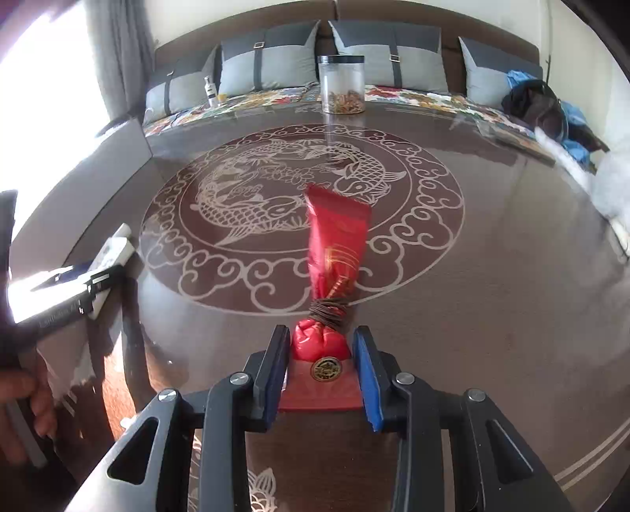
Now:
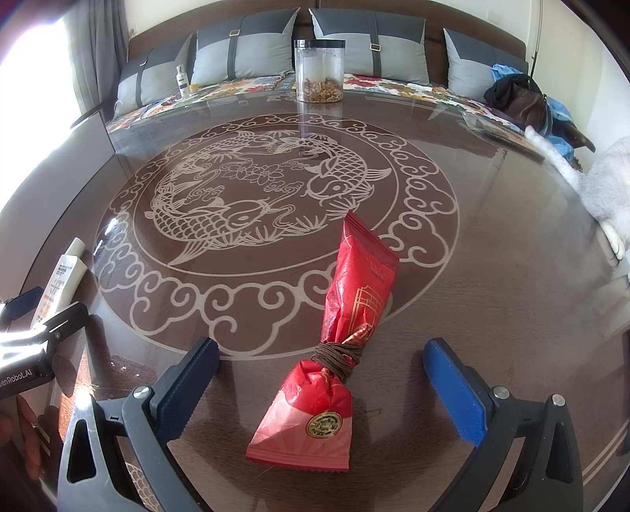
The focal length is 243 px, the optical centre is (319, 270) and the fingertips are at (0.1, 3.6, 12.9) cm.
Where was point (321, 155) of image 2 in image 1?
[346, 160]
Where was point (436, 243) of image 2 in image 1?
[442, 231]
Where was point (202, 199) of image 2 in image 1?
[243, 195]
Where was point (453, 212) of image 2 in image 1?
[459, 206]
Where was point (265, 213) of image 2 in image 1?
[299, 206]
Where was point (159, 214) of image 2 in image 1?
[204, 206]
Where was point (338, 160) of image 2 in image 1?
[360, 165]
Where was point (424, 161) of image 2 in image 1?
[436, 165]
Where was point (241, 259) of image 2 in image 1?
[279, 240]
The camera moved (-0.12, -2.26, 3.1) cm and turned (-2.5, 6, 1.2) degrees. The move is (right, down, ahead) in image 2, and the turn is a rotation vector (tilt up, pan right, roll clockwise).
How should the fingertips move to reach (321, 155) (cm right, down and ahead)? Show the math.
In image 1: (346, 160)
Lens distortion: small
Without the rotation = (346, 160) rotated by (2.5, -6, -1.2) degrees = (318, 147)
Disparity in y = 147 − 155 = -8 px, too small to triangulate
Depth ≈ 22.0 cm
Right of the camera ≈ 0.2 cm
Down from the camera ≈ -11.3 cm
Offset = (right, down, depth) − fingertips = (0.2, -11.3, 22.0) − (0.1, 3.6, 12.9) = (0.1, -14.9, 9.1) cm
Between the fingers? no
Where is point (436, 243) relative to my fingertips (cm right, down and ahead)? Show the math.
In image 1: (442, 231)
Lens distortion: too large to triangulate
Depth ≈ 15.3 cm
Right of the camera ≈ 8.1 cm
Down from the camera ≈ -1.8 cm
Offset = (right, down, depth) − fingertips = (8.1, -1.8, 15.3) − (0.1, 3.6, 12.9) = (8.0, -5.4, 2.4) cm
Between the fingers? no
